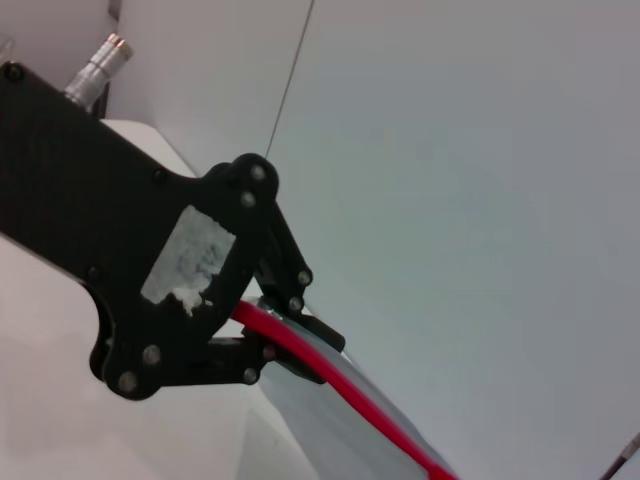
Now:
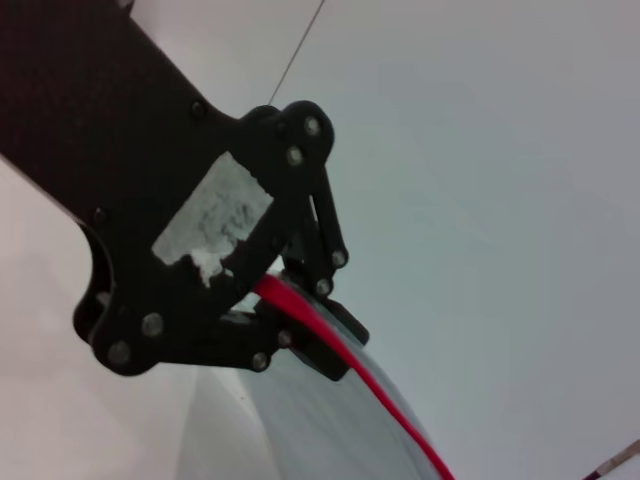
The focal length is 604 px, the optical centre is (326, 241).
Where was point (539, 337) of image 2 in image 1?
[547, 335]
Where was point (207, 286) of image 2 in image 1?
[190, 315]
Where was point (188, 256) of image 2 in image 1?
[171, 294]
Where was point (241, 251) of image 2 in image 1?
[216, 283]
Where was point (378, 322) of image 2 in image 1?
[399, 349]
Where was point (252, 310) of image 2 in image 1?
[241, 335]
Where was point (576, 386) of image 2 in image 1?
[590, 375]
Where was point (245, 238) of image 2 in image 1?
[218, 272]
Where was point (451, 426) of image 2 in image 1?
[484, 438]
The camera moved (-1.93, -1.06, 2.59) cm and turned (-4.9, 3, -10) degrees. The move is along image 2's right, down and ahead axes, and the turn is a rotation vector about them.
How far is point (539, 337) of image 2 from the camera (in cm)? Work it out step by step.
In image 1: (547, 335)
Lens distortion: small
Without the rotation = (547, 335) rotated by (4.9, -3, 10) degrees = (495, 315)
Shift in x = 495 - 539 = -44 px
Pixels from centre = 495 - 326 = 169 px
Depth = (focal length * move right - pixels from centre * move ahead) / shift = (604 * (-1.93) - 169 * 2.59) / (-44) = (-1165.72 - 437.71) / (-44) = -1603.43 / (-44) = 36.4 cm
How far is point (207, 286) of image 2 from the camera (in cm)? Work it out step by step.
In image 1: (190, 315)
Lens distortion: small
Without the rotation = (190, 315) rotated by (4.9, -3, 10) degrees = (151, 236)
Shift in x = 151 - 207 = -56 px
Pixels from centre = 151 - 326 = -175 px
Depth = (focal length * move right - pixels from centre * move ahead) / shift = (604 * (-1.93) - (-175) * 2.59) / (-56) = (-1165.72 - (-453.25)) / (-56) = -712.47 / (-56) = 12.7 cm
